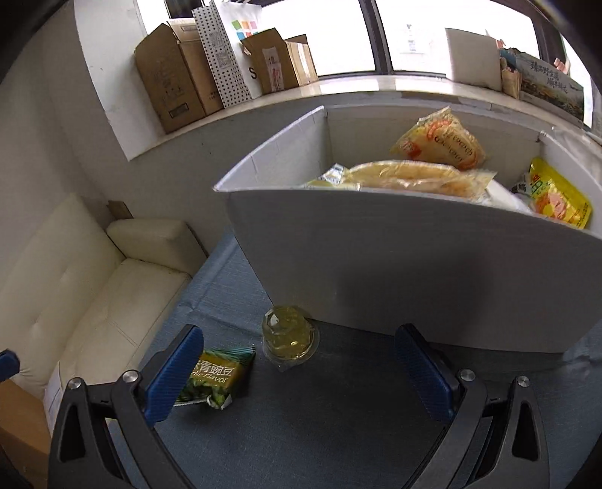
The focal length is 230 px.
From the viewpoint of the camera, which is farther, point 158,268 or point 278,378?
point 158,268

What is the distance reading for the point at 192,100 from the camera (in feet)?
1.725

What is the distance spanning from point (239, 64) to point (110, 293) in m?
0.977

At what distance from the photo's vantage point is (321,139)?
239 millimetres

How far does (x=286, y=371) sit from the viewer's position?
15.9 centimetres

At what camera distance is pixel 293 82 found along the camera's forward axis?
52.4 centimetres

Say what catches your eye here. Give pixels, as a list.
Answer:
- clear yellow jelly cup (289, 334)

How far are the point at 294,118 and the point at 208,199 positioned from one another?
329 millimetres

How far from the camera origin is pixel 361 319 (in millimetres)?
152

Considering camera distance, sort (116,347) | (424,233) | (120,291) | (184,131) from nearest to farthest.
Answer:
(424,233)
(184,131)
(116,347)
(120,291)

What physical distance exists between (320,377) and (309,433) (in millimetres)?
43

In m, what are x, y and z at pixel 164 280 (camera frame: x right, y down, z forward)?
(-0.453, 0.068, 0.700)

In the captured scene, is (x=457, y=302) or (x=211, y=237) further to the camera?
(x=211, y=237)

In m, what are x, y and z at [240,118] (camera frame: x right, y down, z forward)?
(-0.101, -0.259, 0.356)

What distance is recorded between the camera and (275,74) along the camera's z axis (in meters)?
0.519

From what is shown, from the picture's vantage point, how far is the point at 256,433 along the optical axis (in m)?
0.129

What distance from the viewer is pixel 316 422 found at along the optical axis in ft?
0.417

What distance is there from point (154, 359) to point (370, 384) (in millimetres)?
133
